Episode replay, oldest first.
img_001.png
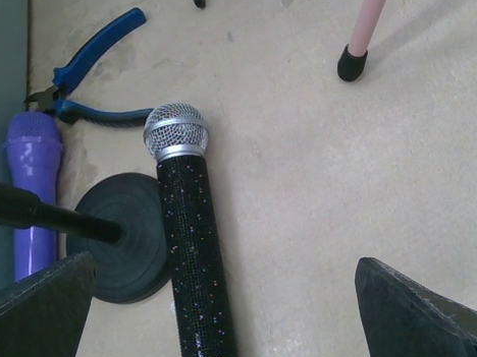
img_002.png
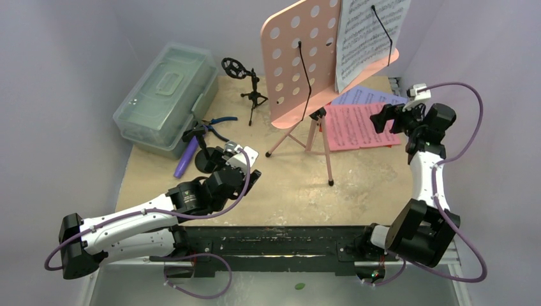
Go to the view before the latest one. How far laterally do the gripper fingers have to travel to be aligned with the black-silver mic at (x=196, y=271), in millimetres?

28 left

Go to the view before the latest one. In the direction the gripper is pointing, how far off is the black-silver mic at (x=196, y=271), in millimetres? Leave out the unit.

83

